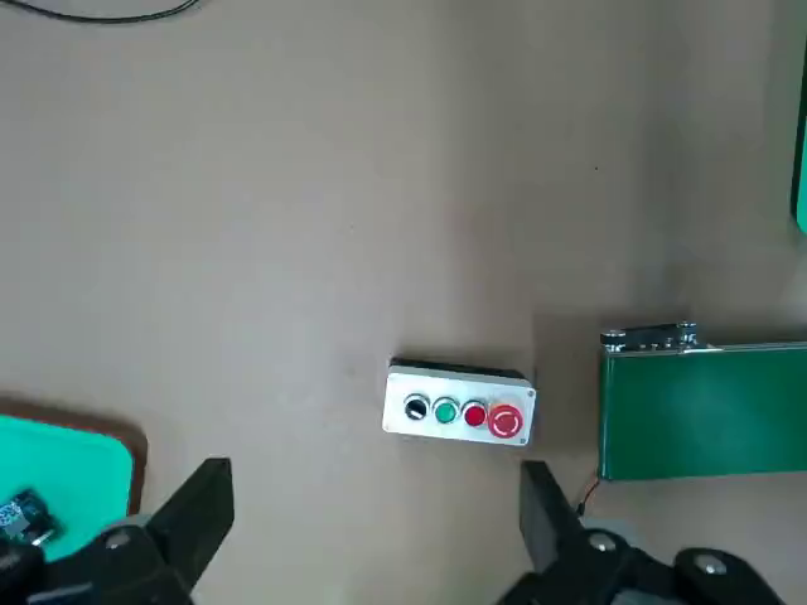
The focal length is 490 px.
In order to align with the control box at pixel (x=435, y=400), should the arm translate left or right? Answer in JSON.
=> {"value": "right"}
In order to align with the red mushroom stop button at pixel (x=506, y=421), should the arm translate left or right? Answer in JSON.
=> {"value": "right"}
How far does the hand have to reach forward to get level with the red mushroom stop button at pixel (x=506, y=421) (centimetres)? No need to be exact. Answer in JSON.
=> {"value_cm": 37}
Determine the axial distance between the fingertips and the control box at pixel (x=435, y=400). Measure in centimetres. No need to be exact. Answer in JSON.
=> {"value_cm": 39}
